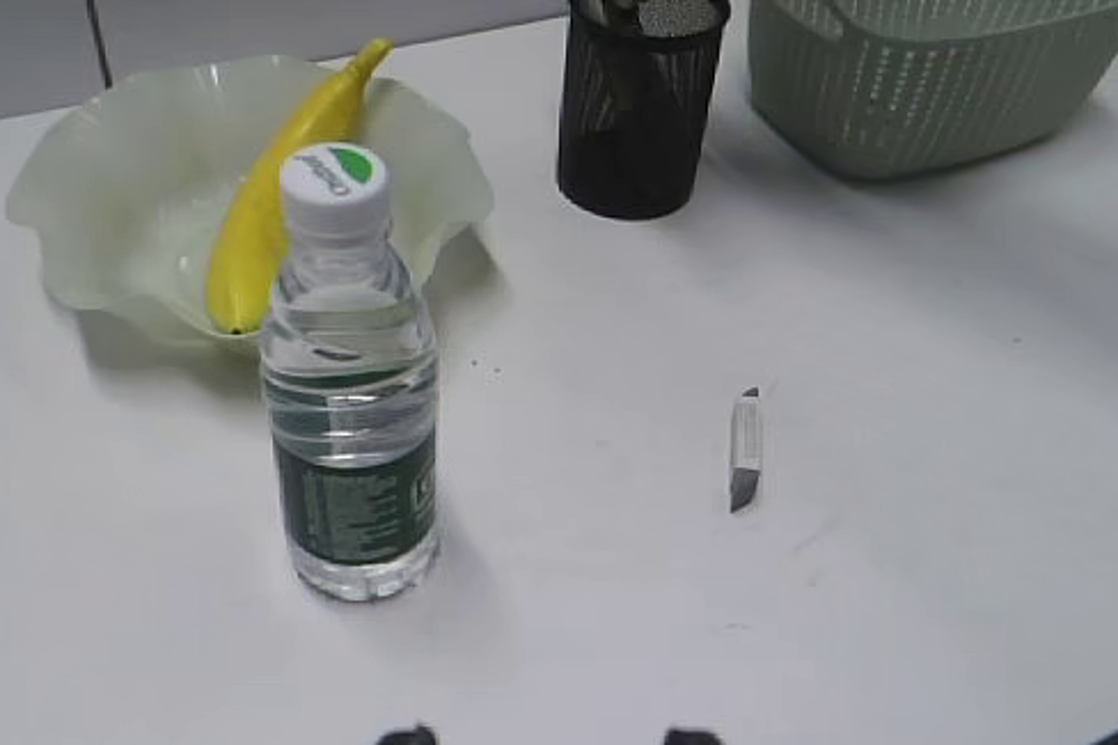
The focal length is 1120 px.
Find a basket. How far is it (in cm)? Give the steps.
Position in the image: (885, 90)
Endpoints: (752, 89), (1091, 89)
Size in pixels = 1091 - 752 = 339 px
Real size: about 18.7 cm
Distance = focal length * real size / size in pixels = 1120 * 18.7 / 339 = 61.8 cm
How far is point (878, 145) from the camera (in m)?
0.616
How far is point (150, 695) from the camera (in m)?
0.403
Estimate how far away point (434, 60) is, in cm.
70.9
